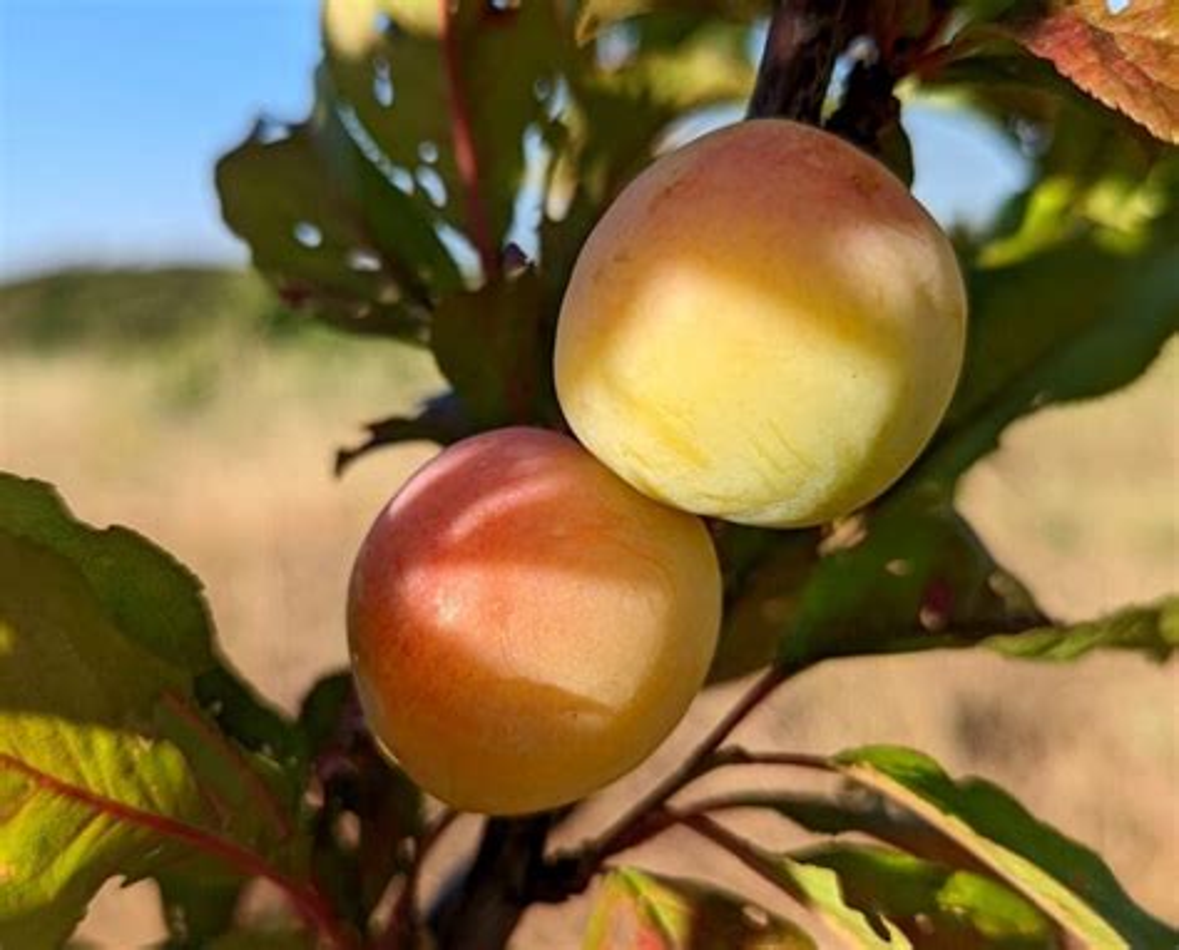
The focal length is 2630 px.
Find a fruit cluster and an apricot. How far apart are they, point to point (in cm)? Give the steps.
Fruit cluster: pixel (677, 424), depth ≈ 24.1 cm
Apricot: pixel (759, 329), depth ≈ 23.5 cm
Gap across the image ≈ 1.1 cm
Depth gap = 24.1 - 23.5 = 0.6 cm
Straight-line distance = √(gap across the image² + depth gap²) = √(1.1² + 0.6²) = 1.3 cm
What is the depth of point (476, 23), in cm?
30.5
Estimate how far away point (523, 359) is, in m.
0.282
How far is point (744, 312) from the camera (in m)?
0.236
